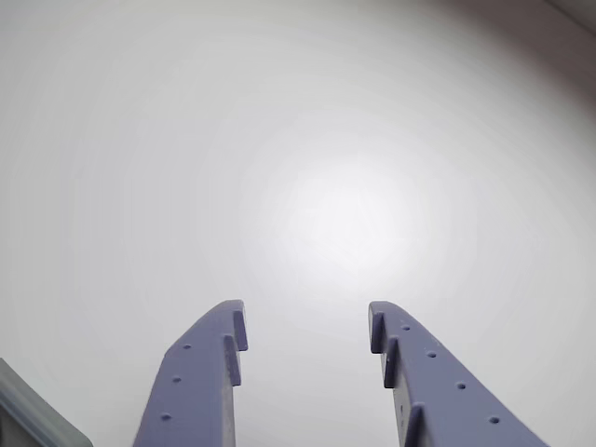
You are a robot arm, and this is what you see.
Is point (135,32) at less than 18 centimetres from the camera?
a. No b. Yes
a
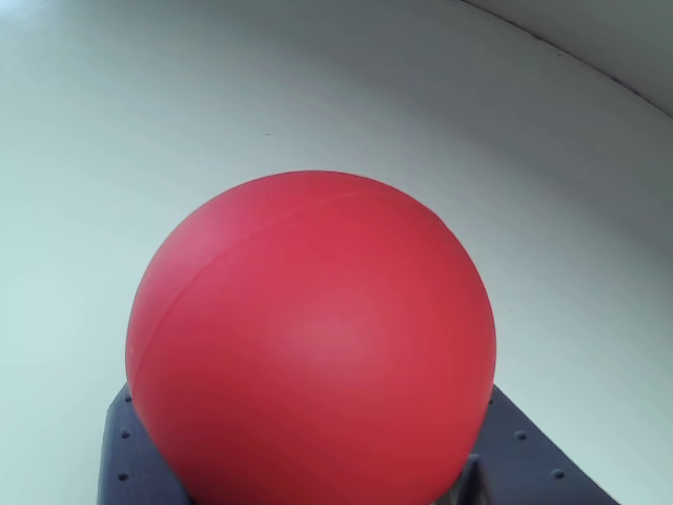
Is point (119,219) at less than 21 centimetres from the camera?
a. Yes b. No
a
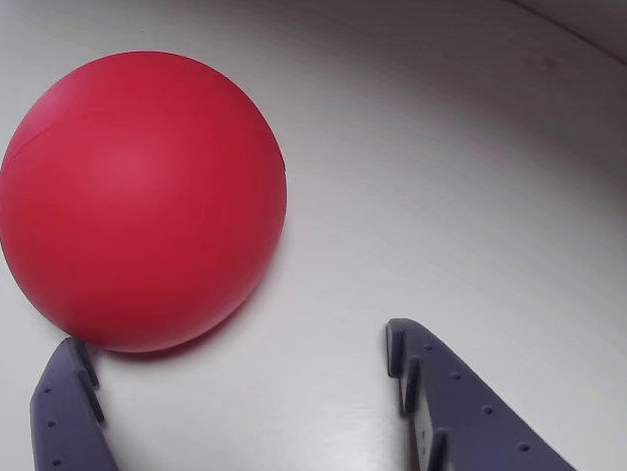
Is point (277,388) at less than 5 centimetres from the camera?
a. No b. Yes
a
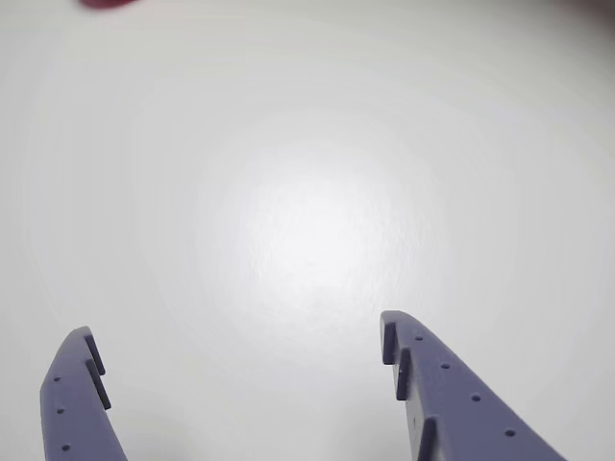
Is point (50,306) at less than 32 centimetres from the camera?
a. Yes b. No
a
